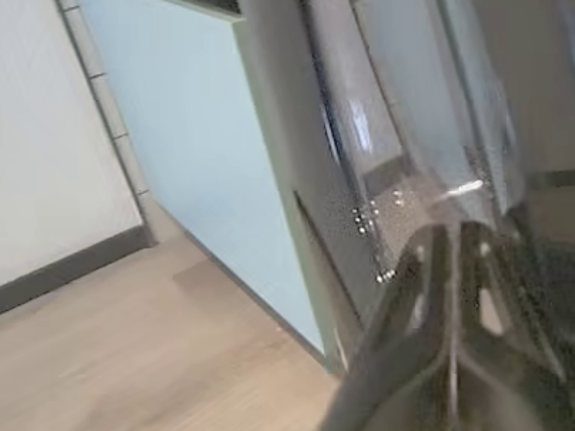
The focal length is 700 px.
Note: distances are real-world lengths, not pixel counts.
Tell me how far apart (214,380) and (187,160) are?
0.924 feet

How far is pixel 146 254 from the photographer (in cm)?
131.3

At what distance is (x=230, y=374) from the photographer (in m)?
0.956

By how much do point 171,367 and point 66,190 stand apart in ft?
1.318

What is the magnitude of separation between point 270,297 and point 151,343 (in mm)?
284

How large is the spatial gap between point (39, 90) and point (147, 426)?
54.6 centimetres

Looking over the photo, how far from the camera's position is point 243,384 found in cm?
93.4

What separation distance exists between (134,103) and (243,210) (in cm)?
34.7

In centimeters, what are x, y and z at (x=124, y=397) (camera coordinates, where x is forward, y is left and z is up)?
(97.9, 19.9, -22.7)

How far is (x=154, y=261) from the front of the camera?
1.280 meters

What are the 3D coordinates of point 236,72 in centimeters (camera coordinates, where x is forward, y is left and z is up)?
(61.3, 4.3, 12.3)

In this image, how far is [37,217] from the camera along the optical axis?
4.103 feet

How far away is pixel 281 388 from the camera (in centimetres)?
90.8

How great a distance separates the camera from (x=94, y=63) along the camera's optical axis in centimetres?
116.2

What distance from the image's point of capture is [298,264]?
2.314 feet

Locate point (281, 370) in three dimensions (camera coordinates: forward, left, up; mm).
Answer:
(937, 4, -195)

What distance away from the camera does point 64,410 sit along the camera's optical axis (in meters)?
0.990
